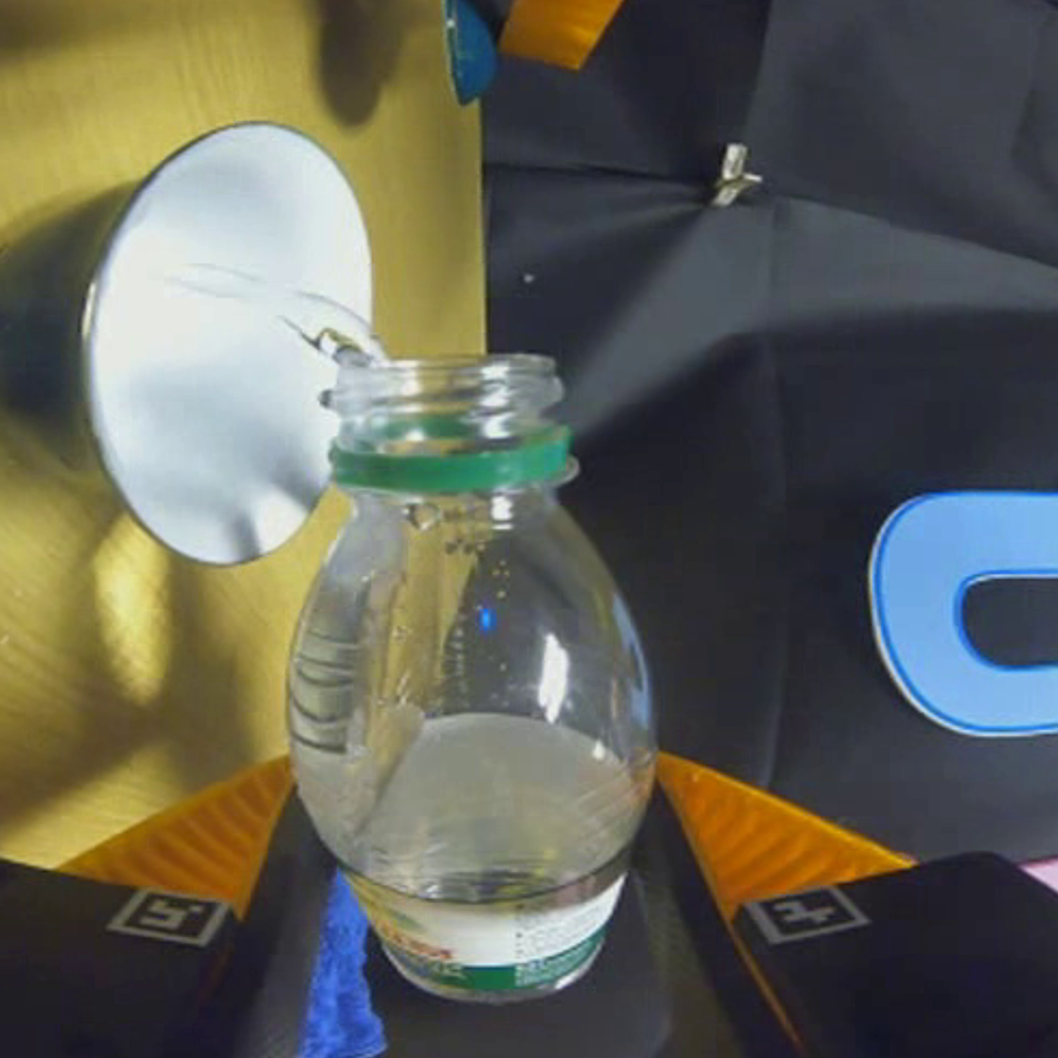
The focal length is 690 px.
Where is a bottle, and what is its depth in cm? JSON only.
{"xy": [469, 668], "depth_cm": 8.7}
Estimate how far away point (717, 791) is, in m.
0.11
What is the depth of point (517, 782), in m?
0.09
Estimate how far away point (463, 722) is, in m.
0.09
